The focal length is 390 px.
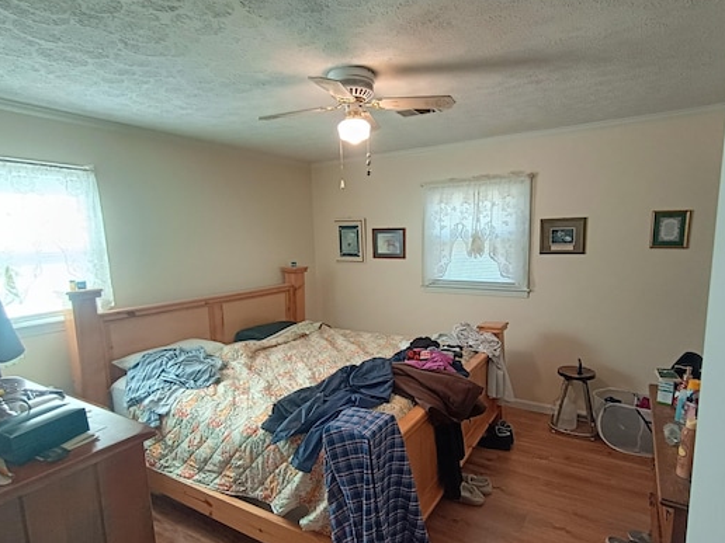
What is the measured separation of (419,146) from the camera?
153 inches

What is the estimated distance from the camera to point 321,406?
1.85m

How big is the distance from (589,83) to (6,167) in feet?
11.5

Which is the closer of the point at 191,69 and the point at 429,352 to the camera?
the point at 191,69

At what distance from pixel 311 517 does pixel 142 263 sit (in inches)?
96.4

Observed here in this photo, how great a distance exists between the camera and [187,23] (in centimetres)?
164

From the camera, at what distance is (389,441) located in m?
1.60

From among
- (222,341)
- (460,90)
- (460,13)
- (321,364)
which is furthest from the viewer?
(222,341)

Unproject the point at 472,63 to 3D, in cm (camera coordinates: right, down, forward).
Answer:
(56, -104, 204)

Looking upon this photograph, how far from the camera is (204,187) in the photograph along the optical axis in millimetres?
3651

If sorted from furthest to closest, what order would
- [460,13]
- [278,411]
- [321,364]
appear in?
[321,364], [278,411], [460,13]

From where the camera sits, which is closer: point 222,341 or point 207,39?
point 207,39

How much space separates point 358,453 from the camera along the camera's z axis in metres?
1.50

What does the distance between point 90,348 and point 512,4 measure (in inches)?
120

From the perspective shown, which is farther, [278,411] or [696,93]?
[696,93]

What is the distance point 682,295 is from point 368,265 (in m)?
2.80

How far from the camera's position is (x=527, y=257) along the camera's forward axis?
346 cm

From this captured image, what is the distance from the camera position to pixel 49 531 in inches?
37.6

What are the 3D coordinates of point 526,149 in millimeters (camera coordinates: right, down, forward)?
(1419, -1043, 3440)

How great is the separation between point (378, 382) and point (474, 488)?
3.22 ft

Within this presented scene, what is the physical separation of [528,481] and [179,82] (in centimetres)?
319

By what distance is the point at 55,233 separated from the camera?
2706 millimetres

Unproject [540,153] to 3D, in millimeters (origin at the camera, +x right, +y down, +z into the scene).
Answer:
(1518, -992, 3385)
